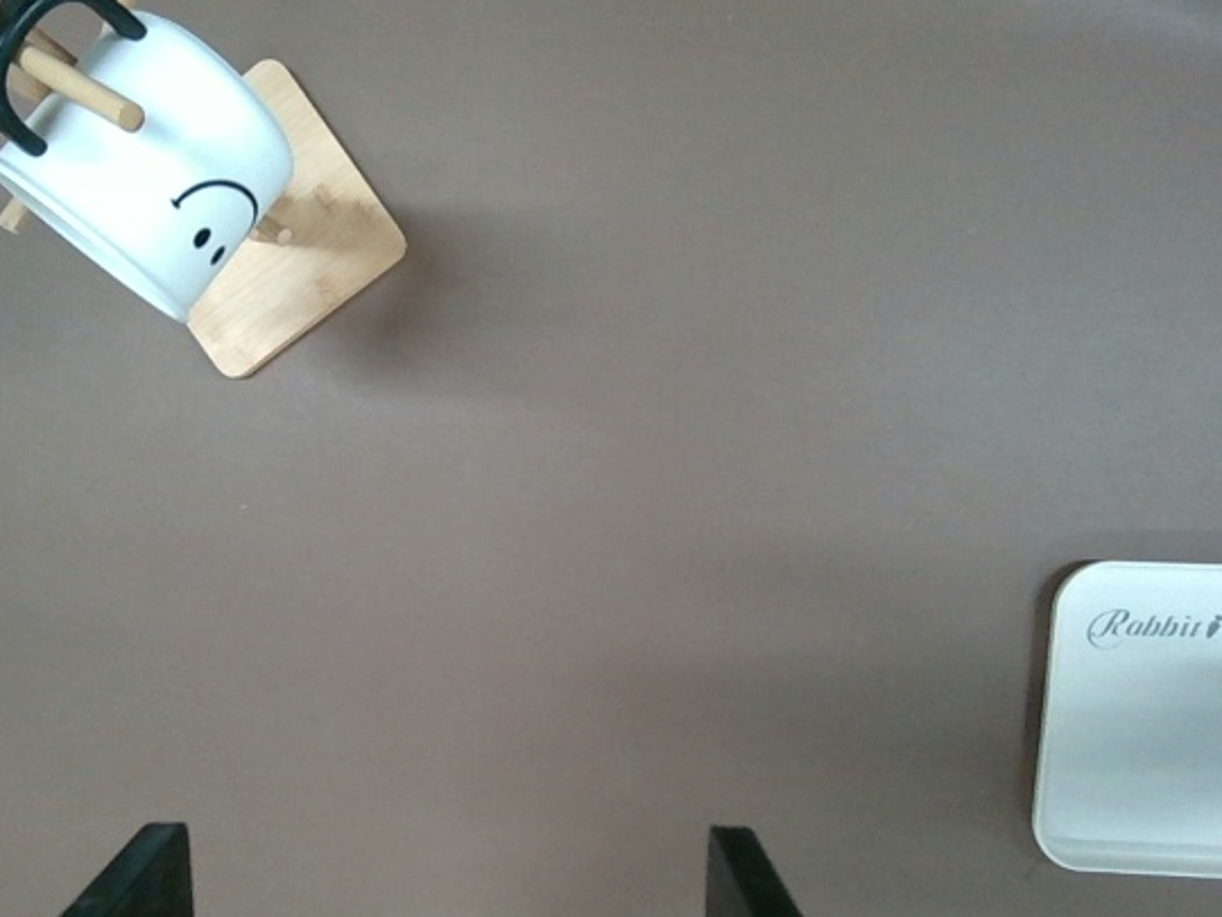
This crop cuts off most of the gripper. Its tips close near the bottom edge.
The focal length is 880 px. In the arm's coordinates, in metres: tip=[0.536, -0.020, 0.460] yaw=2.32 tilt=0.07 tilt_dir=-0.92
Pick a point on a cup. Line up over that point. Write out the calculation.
Cup: pixel (159, 202)
Where the gripper would land: (540, 575)
Error right in the image: about -0.130 m
Error up in the image: about 0.177 m
Image right, in the arm's axes = (cos(yaw), sin(yaw)) = (cos(2.32), sin(2.32)) = (-0.681, 0.732)
Image up, in the arm's axes = (-sin(yaw), cos(yaw)) = (-0.732, -0.681)
Move = error right * image right + error up * image up = -0.130 * (-0.681, 0.732) + 0.177 * (-0.732, -0.681) = (-0.041, -0.216) m
New position = tip + move = (0.536, -0.020) + (-0.041, -0.216) = (0.495, -0.236) m
Length of the move = sqrt((-0.041)^2 + (-0.216)^2) = 0.220 m
Lined up before the move (within 0.02 m)? 0.220 >= 0.02, so no
